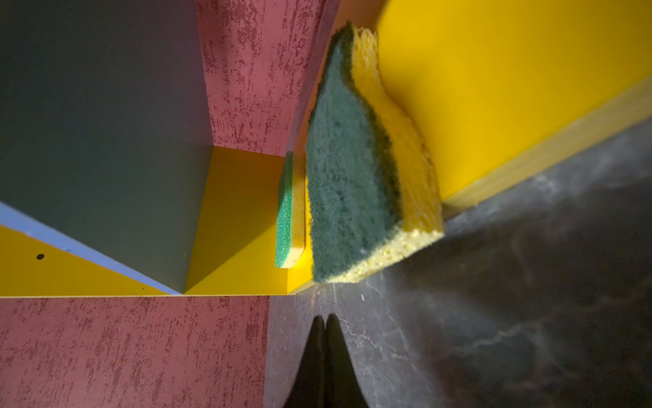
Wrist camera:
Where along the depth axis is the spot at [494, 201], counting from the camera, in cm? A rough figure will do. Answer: about 7cm
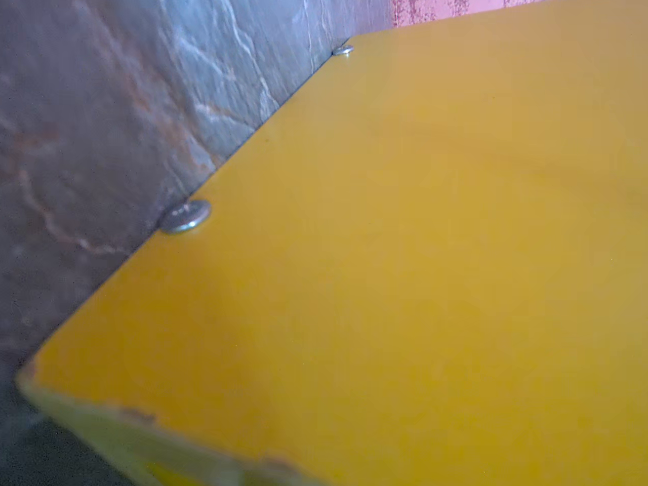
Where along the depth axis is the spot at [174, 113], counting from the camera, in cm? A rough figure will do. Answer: about 7cm
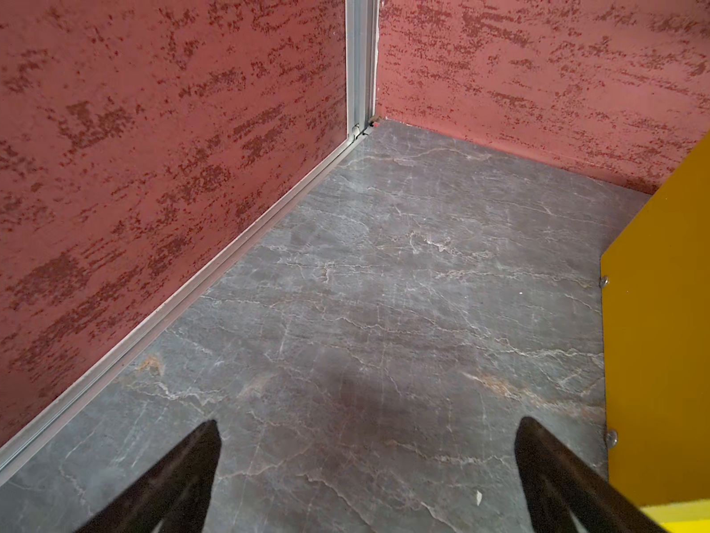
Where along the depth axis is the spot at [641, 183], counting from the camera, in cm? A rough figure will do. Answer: about 36cm
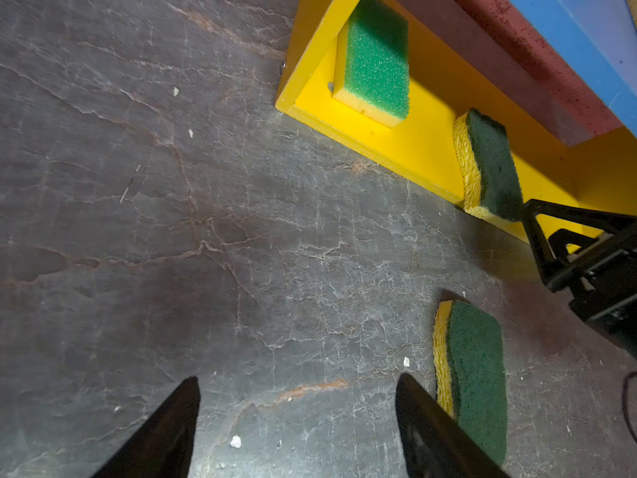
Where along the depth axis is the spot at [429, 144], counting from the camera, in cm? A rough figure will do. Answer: about 29cm
